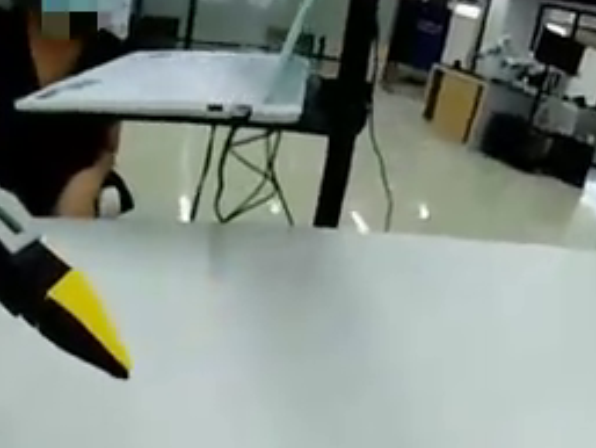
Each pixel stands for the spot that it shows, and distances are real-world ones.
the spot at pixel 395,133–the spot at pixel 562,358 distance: 459.5 cm
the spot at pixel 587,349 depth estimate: 42.5 cm
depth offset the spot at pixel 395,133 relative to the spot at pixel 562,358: 441.9 cm
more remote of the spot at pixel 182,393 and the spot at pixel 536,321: the spot at pixel 536,321
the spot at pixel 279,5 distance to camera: 543.9 cm
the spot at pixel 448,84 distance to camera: 527.2 cm
